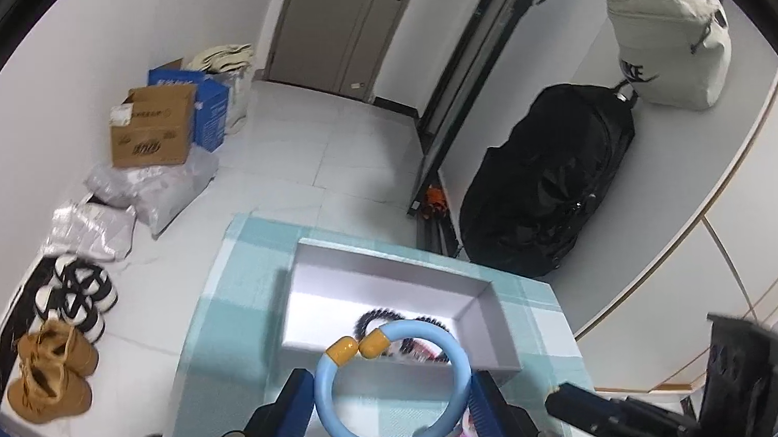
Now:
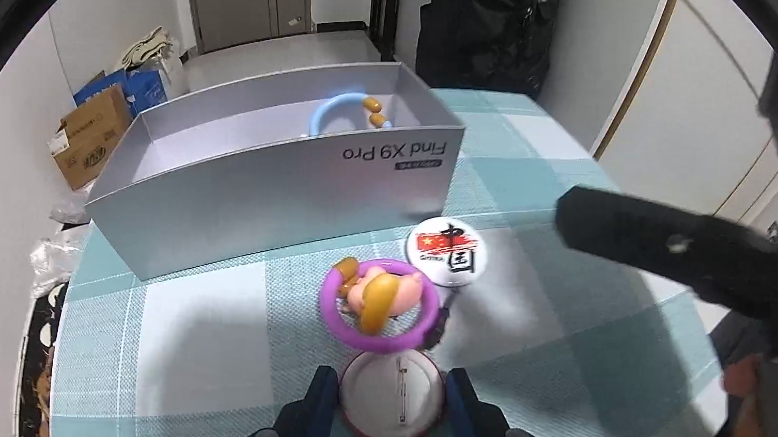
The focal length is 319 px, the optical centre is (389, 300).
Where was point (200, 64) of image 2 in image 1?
[260, 90]
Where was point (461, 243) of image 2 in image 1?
hidden
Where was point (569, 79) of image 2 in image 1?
[584, 263]
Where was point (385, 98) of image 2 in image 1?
[466, 298]
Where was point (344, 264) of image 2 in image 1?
[435, 431]
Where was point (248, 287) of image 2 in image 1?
[366, 424]
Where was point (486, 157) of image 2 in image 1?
hidden
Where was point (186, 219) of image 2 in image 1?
[349, 378]
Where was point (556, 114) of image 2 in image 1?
[564, 287]
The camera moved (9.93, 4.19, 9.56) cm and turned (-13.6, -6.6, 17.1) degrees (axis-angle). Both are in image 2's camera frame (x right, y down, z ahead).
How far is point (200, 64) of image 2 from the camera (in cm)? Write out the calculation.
Match in image 1: (260, 90)
Lens distortion: too large to triangulate
Depth by eye ≈ 135.0 cm
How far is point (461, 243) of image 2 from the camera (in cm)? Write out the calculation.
Match in image 1: hidden, so can't triangulate
Depth by eye ≈ 16.2 cm
